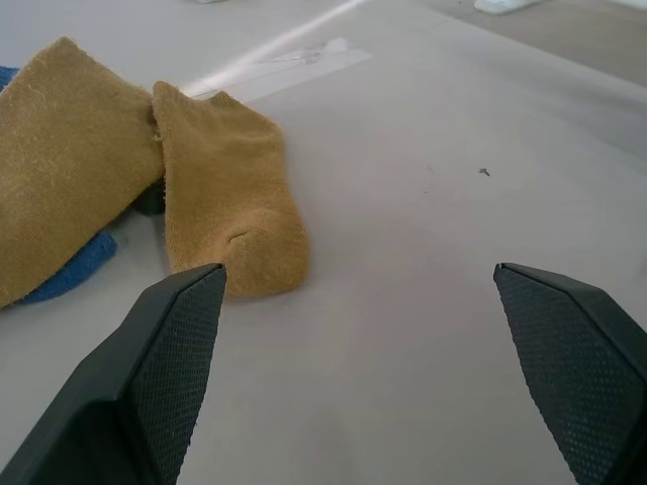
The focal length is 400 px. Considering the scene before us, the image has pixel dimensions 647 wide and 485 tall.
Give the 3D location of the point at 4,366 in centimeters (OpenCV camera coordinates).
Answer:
(-12.5, 4.8, 15.4)

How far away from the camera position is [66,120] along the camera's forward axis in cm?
18.9

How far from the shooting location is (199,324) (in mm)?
84

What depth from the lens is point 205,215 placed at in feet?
0.66

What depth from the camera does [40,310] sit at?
6.75 inches

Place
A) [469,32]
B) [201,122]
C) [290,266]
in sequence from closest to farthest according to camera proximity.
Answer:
[290,266], [201,122], [469,32]

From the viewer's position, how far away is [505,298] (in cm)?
10.3

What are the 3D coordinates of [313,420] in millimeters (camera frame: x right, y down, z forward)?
(-4, 62, 140)

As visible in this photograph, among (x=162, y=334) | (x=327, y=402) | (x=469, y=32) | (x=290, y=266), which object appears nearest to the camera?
(x=162, y=334)

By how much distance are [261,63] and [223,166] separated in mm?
185

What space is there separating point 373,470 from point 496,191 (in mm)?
187

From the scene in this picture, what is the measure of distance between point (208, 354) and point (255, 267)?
8.5 centimetres

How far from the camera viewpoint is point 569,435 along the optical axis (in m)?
0.07

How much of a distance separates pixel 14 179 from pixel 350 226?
159mm

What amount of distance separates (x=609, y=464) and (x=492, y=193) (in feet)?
0.68

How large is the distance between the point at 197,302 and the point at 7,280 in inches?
5.30

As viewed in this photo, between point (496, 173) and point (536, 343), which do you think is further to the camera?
point (496, 173)

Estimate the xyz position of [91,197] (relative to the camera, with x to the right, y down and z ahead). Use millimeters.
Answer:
(-110, -22, 187)

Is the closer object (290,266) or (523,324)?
(523,324)

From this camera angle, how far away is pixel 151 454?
6.1 centimetres

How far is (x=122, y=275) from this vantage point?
187 mm

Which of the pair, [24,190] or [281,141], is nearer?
[24,190]

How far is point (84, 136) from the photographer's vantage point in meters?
0.19
